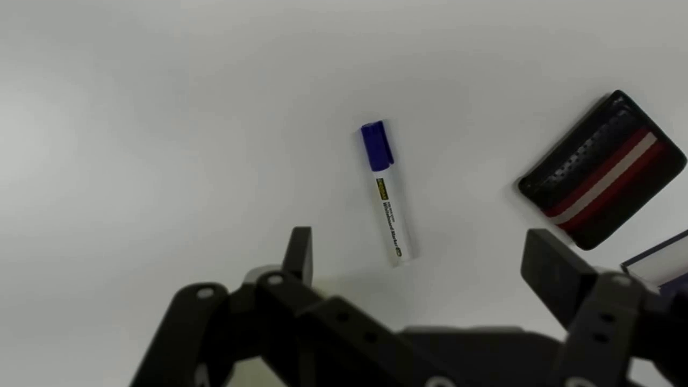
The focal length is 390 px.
- farther one between pixel (113, 17) and pixel (73, 352): pixel (73, 352)
- farther one between the marker at (392, 214) and pixel (489, 363): the marker at (392, 214)
- real distance the marker at (392, 214) to pixel (113, 17): 0.259 m
- camera-to-pixel (391, 24) distance: 0.297 m
